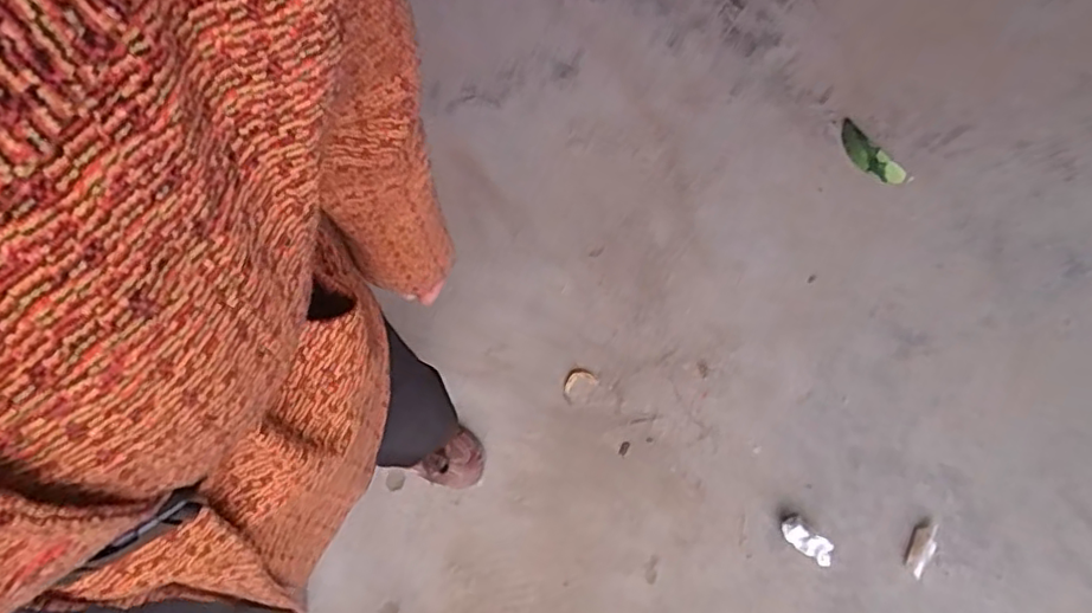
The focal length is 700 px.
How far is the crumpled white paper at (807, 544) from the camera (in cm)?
112.9
